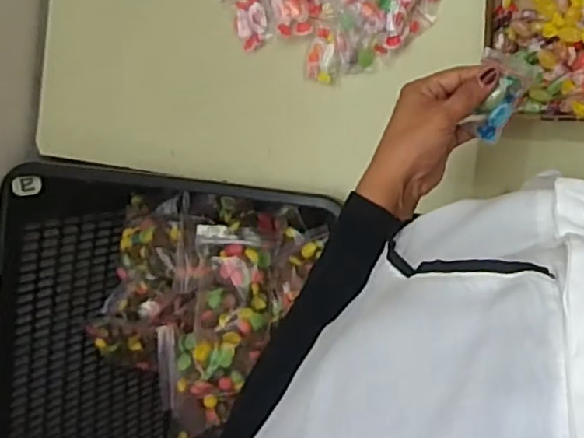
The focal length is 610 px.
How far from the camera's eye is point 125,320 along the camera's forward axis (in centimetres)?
93.1

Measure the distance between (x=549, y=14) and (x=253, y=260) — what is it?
44.7cm

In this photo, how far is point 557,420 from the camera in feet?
0.742

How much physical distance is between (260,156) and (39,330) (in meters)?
0.375

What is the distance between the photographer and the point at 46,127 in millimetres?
817

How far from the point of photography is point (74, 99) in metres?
0.795

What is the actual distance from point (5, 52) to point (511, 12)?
616 mm

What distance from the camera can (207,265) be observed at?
0.814 meters

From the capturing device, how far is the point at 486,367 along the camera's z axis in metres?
0.252

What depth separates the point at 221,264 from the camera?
0.786 meters

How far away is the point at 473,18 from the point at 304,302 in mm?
351

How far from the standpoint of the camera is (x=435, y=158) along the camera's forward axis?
18.42 inches

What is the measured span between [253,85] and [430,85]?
294mm

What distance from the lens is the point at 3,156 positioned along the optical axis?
2.789ft

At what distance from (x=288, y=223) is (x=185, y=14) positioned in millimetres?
281

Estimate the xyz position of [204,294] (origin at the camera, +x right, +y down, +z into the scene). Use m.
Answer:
(-0.096, 0.087, 0.814)

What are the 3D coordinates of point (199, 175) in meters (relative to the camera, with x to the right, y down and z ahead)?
(-0.098, -0.054, 0.748)

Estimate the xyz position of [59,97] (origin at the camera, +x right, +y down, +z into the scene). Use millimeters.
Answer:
(-264, -150, 805)
